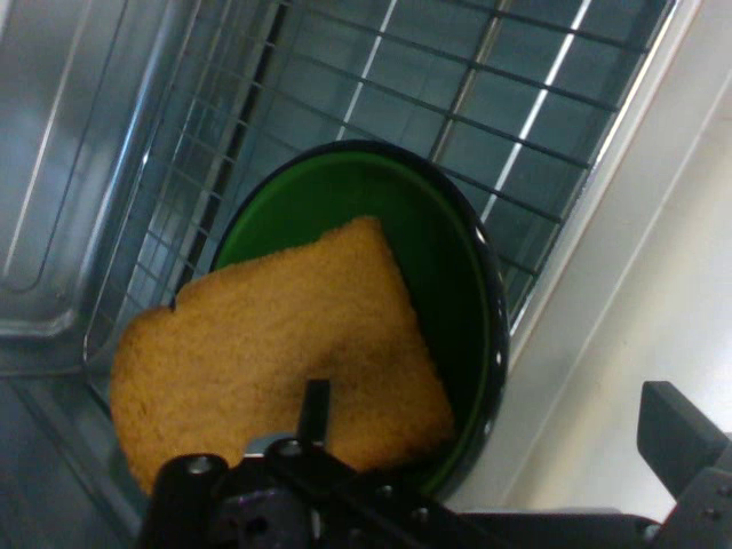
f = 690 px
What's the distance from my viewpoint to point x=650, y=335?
Approx. 256 millimetres
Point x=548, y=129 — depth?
Approx. 311 millimetres
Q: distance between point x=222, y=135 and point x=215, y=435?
Approx. 221 millimetres
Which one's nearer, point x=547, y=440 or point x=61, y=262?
Point x=547, y=440
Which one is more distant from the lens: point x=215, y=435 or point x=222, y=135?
Point x=222, y=135
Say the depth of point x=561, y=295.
Approx. 279 millimetres
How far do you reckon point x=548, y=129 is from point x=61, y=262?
Approx. 361 millimetres
